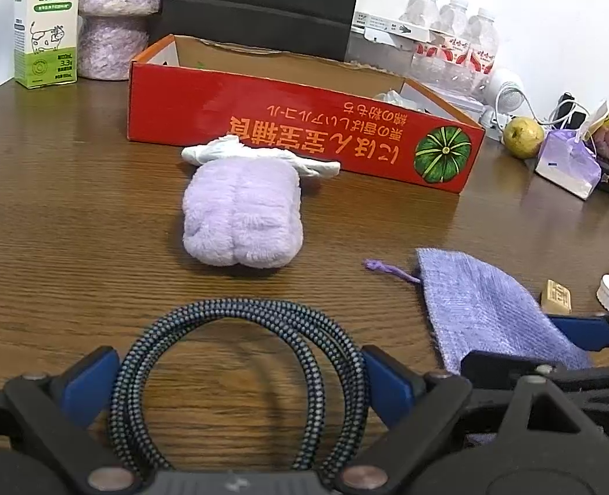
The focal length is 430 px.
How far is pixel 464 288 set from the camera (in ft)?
0.813

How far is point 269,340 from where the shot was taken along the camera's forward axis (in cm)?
19.4

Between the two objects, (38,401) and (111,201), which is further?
(111,201)

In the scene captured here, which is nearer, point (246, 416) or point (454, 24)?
point (246, 416)

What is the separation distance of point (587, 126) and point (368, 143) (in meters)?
0.437

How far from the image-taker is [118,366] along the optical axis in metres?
0.132

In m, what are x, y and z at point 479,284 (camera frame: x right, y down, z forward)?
(0.107, 0.022, 0.249)

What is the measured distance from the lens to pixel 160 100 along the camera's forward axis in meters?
0.327

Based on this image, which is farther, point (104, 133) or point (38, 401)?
point (104, 133)

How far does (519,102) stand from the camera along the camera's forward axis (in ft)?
2.304

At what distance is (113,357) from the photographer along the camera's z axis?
130 mm

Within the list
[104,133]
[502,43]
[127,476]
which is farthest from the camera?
[502,43]

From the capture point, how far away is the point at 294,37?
1.756 ft

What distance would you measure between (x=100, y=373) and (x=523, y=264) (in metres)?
0.319

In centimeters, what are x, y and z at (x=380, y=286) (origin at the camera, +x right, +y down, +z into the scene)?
(4.5, 2.2, 25.1)

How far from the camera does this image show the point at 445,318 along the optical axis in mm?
229

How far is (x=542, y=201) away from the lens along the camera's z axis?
0.486 metres

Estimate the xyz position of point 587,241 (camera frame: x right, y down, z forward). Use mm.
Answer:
(326, -7, 419)

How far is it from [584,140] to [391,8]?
20.90 inches

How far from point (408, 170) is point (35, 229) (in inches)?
12.46

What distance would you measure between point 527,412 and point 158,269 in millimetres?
187

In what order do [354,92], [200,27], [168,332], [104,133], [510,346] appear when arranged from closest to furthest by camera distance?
1. [168,332]
2. [510,346]
3. [104,133]
4. [200,27]
5. [354,92]

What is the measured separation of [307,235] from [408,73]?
1.460 ft
